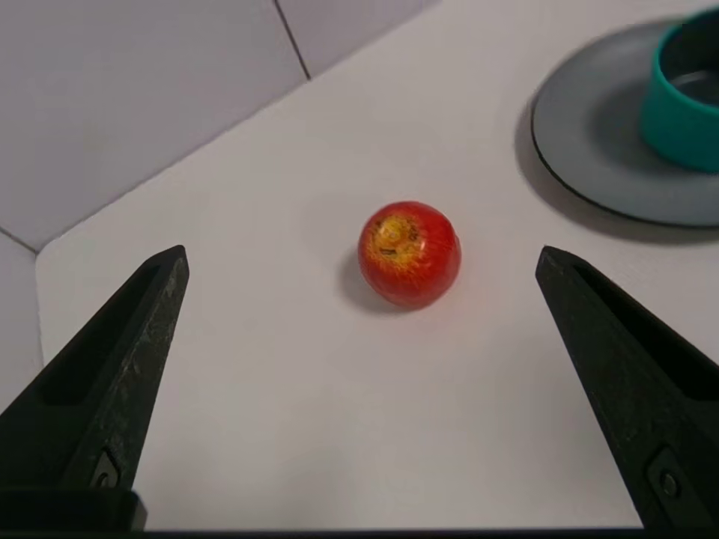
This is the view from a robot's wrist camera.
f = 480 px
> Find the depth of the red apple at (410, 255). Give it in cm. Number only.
34.4
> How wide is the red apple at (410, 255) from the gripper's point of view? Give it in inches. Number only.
3.1
